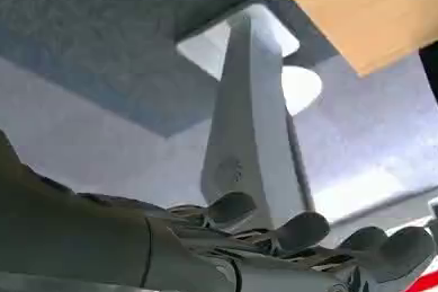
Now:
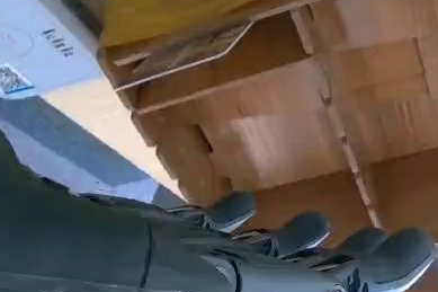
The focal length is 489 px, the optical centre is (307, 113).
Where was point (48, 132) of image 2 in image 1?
[92, 86]
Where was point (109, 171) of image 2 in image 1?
[160, 121]
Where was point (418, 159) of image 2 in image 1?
out of view
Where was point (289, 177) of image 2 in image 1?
out of view
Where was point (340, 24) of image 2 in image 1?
out of view
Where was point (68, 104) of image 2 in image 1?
out of view
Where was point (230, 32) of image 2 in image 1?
out of view
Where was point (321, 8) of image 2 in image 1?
out of view
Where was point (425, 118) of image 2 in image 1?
out of view
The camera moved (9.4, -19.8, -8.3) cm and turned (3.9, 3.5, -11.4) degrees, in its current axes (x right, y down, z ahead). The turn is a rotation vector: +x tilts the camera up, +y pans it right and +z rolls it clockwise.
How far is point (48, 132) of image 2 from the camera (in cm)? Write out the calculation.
Same point in image 1: (92, 86)
Lens distortion: small
With the camera's turn undone = (92, 86) rotated by (-3.9, -3.5, 11.4) degrees = (63, 73)
Disparity in y = 73 - 132 = -59 px
Pixels from centre = 73 - 113 = -40 px
Depth = (focal length × move down - pixels from centre × move ahead) / disparity = (489 × (-19.8) - (-40) × (-8.3)) / (-59) = (-9682.2 - 332) / (-59) = -10014.2 / (-59) = 169.7 cm
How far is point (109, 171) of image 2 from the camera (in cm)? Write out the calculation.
Same point in image 1: (160, 121)
Lens distortion: small
With the camera's turn undone = (160, 121) rotated by (-3.9, -3.5, 11.4) degrees = (125, 122)
Disparity in y = 122 - 171 = -49 px
Pixels from centre = 122 - 113 = 9 px
Depth = (focal length × move down - pixels from centre × move ahead) / disparity = (489 × (-19.8) - 9 × (-8.3)) / (-49) = (-9682.2 - (-74.7)) / (-49) = -9607.5 / (-49) = 196.1 cm
